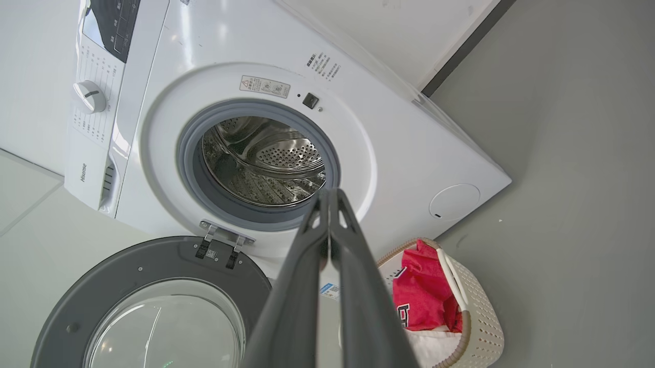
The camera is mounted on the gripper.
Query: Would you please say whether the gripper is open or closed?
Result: The gripper looks closed or nearly closed, with its fingers close together.
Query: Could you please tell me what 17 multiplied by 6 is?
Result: 102
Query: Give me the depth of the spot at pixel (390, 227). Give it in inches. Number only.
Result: 24.3
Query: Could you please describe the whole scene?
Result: A white front-loading washing machine appears tilted in the view, with its round door wide open and its metal drum visible. Beside it on a grey floor is a light-coloured basket holding red and white fabric. Dark gripper fingers reach in from the bottom of the photo.
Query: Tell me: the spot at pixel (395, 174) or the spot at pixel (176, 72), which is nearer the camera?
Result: spot at pixel (176, 72)
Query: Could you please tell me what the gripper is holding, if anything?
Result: Nothing
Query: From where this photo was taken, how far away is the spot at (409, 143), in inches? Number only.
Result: 18.8
